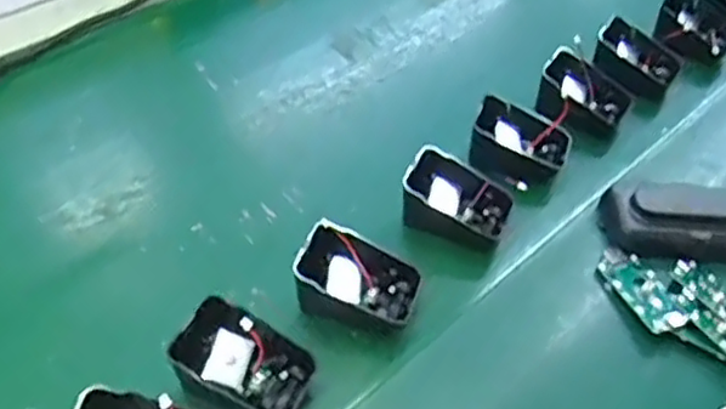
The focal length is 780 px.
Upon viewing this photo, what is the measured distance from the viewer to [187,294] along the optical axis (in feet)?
1.521

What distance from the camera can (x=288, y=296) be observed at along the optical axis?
0.468 m

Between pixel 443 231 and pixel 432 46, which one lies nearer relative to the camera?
pixel 443 231

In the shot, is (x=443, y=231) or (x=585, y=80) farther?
(x=585, y=80)

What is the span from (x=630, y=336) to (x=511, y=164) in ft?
0.461

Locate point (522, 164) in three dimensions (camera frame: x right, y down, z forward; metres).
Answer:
(0.108, -0.027, 0.518)

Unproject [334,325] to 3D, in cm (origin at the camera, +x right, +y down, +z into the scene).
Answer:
(-1.6, 6.9, 45.3)

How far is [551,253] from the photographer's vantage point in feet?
1.552

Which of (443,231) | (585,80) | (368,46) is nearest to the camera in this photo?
(443,231)

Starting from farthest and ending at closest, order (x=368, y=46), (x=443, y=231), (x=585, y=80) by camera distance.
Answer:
(x=368, y=46) > (x=585, y=80) > (x=443, y=231)

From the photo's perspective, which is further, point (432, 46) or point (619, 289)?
point (432, 46)

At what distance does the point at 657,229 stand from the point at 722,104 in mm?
193

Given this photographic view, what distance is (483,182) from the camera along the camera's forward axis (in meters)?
0.501

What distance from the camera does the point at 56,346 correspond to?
0.444 meters

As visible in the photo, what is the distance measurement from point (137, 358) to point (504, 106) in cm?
28.9

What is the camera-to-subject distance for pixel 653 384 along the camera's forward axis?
1.399ft

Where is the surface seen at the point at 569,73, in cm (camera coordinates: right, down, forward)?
(15.7, -9.9, 57.4)

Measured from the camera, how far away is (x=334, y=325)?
0.453 m

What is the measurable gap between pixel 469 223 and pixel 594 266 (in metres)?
0.082

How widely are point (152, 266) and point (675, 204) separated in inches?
12.71

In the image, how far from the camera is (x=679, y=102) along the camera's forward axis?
1.995 feet

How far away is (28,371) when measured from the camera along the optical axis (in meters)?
0.434

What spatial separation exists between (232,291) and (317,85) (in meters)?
0.208
